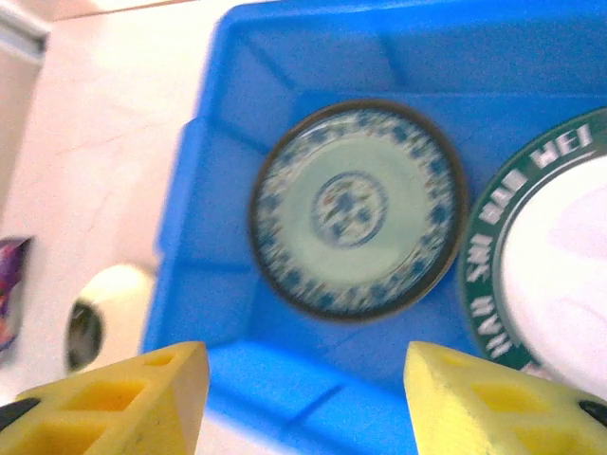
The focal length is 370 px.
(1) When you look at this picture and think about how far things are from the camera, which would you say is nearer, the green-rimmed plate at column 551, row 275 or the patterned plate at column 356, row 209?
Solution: The green-rimmed plate, by the look of it.
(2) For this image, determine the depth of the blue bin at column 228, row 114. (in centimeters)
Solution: 24.9 centimeters, roughly.
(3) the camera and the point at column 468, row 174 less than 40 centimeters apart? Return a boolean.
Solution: true
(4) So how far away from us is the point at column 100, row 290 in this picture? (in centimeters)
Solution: Somewhere near 39.1 centimeters.
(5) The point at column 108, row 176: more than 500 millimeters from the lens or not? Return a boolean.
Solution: false
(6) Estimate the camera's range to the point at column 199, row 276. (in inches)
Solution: It's 9.9 inches away.
